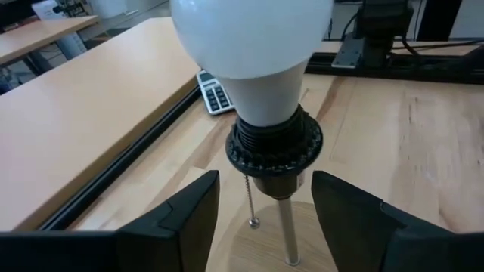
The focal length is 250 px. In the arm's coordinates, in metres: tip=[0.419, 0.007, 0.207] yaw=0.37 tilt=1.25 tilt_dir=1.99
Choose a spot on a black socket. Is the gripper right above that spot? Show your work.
Black socket: pixel (273, 140)
Spot straight below the gripper: below the picture
Error right in the picture ≈ 0.005 m
Error up in the picture ≈ 0.015 m
Picture right, in the arm's axes = (cos(yaw), sin(yaw)) = (cos(0.37), sin(0.37)) = (0.932, 0.362)
Picture up, in the arm's axes = (-sin(yaw), cos(yaw)) = (-0.362, 0.932)
Move = error right × picture right + error up × picture up = 0.005 × (0.932, 0.362) + 0.015 × (-0.362, 0.932) = (-0.001, 0.016) m
Target = tip + move = (0.419, 0.007) + (-0.001, 0.016) = (0.418, 0.023) m
Length of the move = √((-0.001)² + 0.016²) = 0.016 m
Lined up (within 0.02 m)? 0.016 < 0.02, so yes
